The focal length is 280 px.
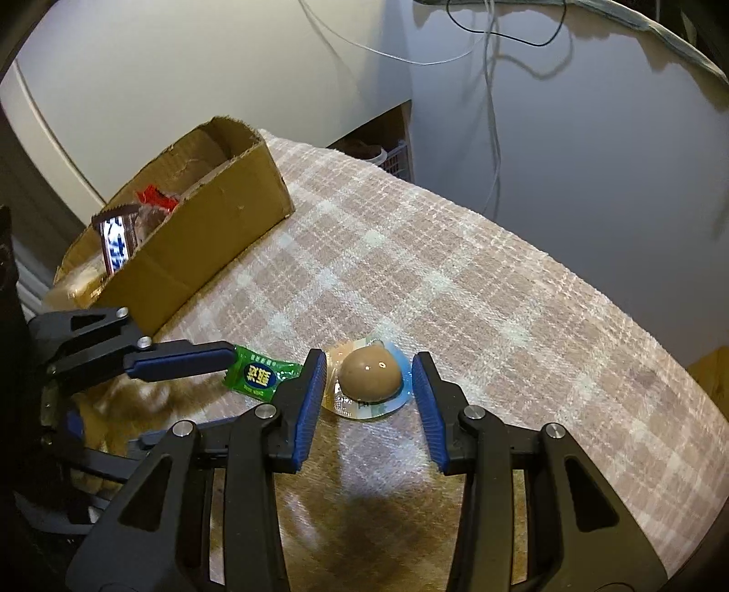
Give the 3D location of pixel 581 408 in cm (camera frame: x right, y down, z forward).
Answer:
(10.3, 5.8, 9.6)

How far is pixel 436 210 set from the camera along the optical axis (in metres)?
0.175

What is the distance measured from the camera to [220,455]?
0.062 meters

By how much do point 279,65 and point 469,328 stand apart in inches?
17.70

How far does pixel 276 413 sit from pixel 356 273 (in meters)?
0.100

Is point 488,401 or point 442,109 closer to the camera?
point 488,401

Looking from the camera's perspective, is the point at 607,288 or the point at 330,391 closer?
the point at 330,391

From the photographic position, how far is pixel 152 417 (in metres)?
0.133

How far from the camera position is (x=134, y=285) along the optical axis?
0.434 ft

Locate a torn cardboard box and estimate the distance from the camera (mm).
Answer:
[219,237], 165 mm

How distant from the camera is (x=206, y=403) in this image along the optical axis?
13.5 cm

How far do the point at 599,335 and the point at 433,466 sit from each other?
0.109 metres

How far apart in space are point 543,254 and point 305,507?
0.615 ft

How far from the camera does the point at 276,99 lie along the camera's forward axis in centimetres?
35.6

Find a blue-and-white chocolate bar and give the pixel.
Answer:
(116, 242)

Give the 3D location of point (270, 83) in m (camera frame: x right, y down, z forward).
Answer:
(-0.148, -0.316, 0.330)

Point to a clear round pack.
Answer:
[372, 378]

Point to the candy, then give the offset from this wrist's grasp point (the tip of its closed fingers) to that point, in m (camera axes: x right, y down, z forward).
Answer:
(258, 376), offset (-0.057, 0.009, 0.002)

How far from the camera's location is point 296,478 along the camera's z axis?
108 millimetres

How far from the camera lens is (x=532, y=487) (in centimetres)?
5.4

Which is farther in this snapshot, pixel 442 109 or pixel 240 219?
pixel 442 109
